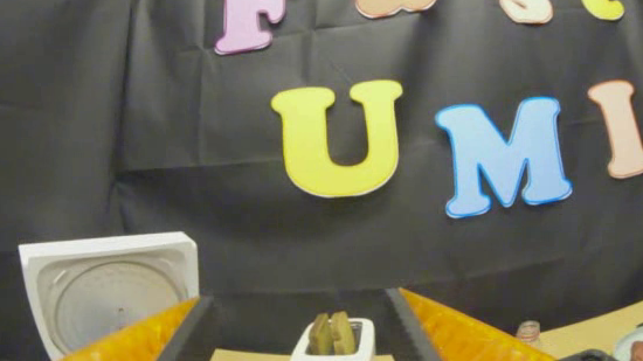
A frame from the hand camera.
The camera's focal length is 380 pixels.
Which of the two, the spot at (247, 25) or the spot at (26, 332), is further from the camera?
The spot at (247, 25)
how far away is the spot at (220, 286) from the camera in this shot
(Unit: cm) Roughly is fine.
About 99 centimetres
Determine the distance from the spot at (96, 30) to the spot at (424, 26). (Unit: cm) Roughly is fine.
About 107 centimetres
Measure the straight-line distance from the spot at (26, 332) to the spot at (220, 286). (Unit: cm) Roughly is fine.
About 57 centimetres
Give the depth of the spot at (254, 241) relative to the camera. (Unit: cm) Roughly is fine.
About 99 centimetres
